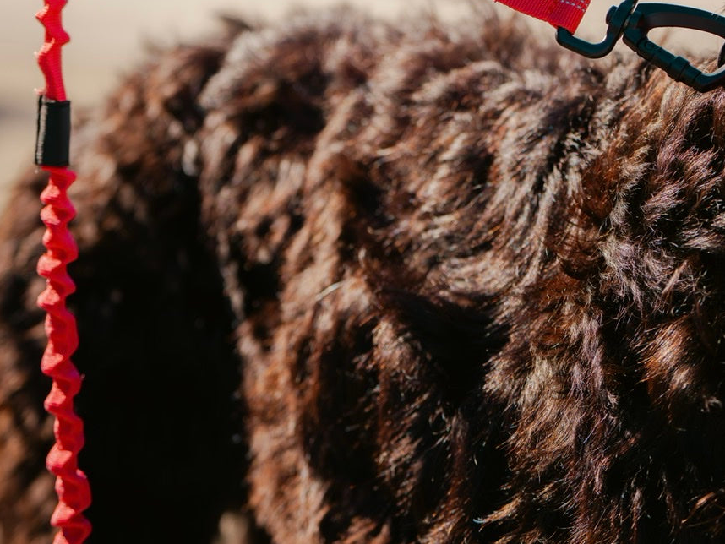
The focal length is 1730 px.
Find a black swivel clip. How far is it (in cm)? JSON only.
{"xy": [668, 17], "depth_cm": 79.8}
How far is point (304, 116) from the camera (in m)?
1.04
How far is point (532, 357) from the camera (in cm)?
81.1
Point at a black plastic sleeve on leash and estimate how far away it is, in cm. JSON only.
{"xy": [53, 133], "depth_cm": 86.9}
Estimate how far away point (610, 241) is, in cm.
79.5
